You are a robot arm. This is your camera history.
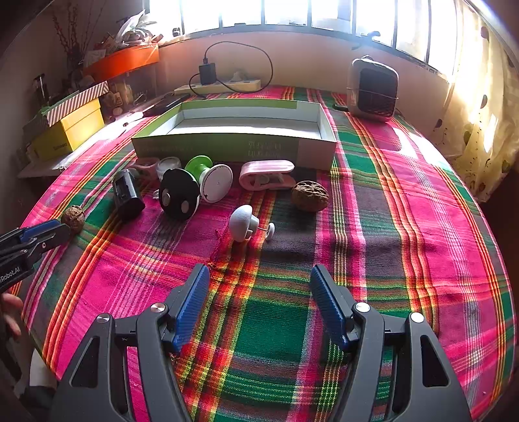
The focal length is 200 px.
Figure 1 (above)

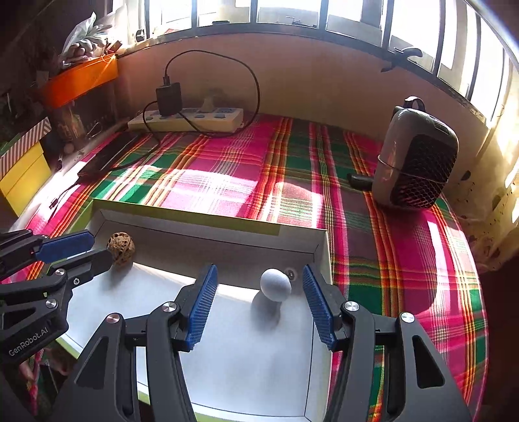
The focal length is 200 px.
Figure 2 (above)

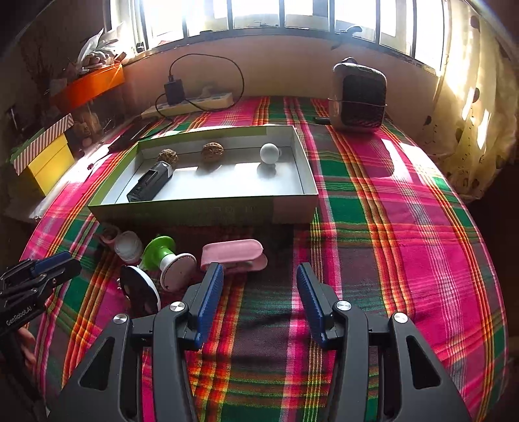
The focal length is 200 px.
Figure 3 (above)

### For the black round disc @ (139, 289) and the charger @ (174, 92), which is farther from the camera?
The charger is farther.

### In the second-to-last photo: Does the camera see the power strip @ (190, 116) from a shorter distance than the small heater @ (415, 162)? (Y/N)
N.

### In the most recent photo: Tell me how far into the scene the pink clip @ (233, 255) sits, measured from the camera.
I'd estimate 13.9 centimeters.

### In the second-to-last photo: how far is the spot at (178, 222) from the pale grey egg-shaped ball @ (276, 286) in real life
I get 10.1 centimeters.

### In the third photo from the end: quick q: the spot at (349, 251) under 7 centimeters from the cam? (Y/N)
N.

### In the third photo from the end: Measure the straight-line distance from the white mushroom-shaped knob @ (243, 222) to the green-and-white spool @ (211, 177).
Around 5.0 centimeters, point to point.

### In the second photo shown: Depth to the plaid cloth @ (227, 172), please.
That's 25.3 centimeters.

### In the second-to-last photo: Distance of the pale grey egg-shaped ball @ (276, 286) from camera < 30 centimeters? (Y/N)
Y.

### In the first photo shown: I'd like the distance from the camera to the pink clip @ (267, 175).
17.3 centimeters, roughly.

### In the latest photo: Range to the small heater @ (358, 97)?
That's 26.7 centimeters.

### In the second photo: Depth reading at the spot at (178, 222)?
Approximately 16.8 centimeters.

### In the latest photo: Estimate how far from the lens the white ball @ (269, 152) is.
About 23.3 centimeters.

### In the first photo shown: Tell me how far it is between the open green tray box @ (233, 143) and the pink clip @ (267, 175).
Around 5.6 centimeters.

